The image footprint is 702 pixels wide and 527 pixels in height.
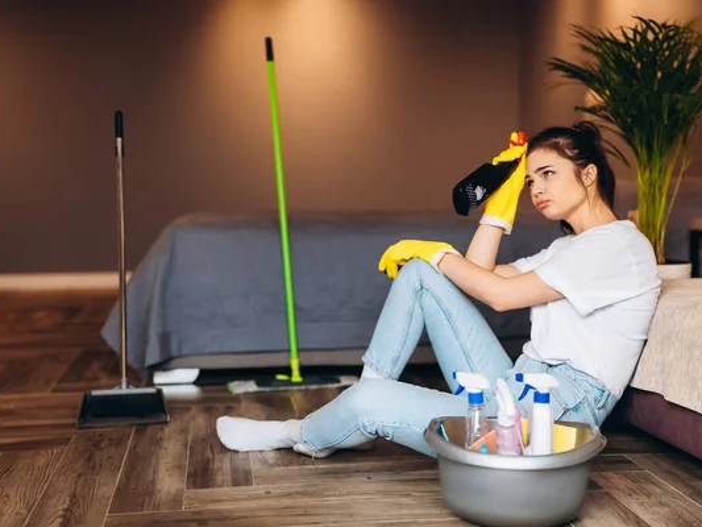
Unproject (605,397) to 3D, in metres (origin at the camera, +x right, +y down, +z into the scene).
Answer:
(0.51, 0.27, 1.95)

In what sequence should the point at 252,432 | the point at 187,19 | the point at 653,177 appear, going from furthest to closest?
the point at 187,19 > the point at 653,177 > the point at 252,432

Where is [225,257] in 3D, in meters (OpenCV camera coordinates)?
(-0.41, -0.02, 3.20)

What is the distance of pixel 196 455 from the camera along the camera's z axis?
2292 millimetres

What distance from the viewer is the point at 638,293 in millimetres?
1930

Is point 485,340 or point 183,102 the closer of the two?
point 485,340

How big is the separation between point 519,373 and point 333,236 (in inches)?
56.8

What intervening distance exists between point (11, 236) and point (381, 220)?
12.3ft

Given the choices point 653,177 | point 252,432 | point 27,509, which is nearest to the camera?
point 27,509

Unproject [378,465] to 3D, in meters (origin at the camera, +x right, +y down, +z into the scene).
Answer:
(0.06, 0.45, 2.17)

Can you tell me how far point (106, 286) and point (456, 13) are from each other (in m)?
3.02

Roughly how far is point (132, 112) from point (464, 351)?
4.69 m

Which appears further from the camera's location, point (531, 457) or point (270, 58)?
point (270, 58)

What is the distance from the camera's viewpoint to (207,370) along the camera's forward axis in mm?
3416

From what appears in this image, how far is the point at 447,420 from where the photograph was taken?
5.97 ft

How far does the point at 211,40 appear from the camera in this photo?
6.38 m

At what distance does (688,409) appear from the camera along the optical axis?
6.68 ft

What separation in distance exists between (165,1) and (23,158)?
1376 mm

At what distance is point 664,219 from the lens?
293 centimetres

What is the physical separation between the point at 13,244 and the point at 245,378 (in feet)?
11.7

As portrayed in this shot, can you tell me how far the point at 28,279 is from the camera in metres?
6.29

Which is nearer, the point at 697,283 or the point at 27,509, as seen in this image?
the point at 27,509

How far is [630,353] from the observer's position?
202 cm
